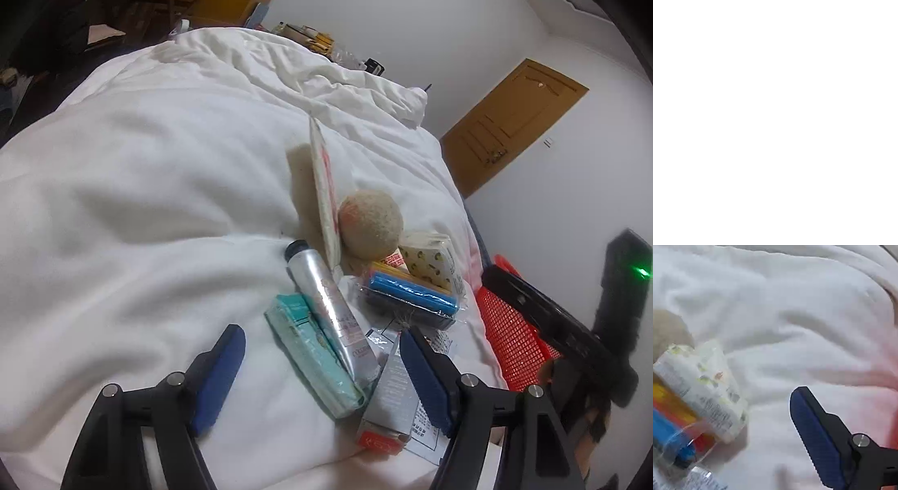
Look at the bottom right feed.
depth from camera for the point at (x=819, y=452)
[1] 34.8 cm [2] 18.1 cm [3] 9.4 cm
[3] 9.4 cm
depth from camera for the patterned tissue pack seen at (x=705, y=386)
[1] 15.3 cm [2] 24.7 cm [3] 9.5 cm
[1] 15.3 cm
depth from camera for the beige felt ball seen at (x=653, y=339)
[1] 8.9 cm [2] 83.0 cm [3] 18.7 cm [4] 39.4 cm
[3] 18.7 cm
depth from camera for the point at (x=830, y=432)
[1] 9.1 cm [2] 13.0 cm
[1] 9.1 cm
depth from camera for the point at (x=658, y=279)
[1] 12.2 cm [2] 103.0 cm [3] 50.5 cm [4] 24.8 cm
[4] 24.8 cm
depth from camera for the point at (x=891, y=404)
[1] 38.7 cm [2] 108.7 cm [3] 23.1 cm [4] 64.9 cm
[3] 23.1 cm
